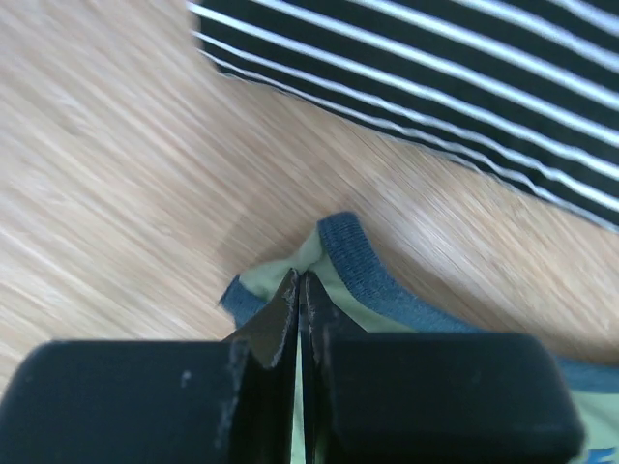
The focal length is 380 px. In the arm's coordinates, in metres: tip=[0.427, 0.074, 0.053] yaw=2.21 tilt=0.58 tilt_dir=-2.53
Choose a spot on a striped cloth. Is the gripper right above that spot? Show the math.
Striped cloth: at (506, 86)
Spot straight below the gripper: (301, 251)
Error right in the image ≈ 0.064 m
Error up in the image ≈ 0.071 m
Image right, in the arm's axes = (cos(yaw), sin(yaw)) = (cos(2.21), sin(2.21)) = (-0.597, 0.803)
Image up, in the arm's axes = (-sin(yaw), cos(yaw)) = (-0.803, -0.597)
Move = error right × image right + error up × image up = 0.064 × (-0.597, 0.803) + 0.071 × (-0.803, -0.597) = (-0.095, 0.009) m
Target = tip + move = (0.427, 0.074) + (-0.095, 0.009) = (0.332, 0.083) m
Length of the move = √((-0.095)² + 0.009²) = 0.095 m
Lined up (within 0.02 m)? 0.095 ≥ 0.02, so no
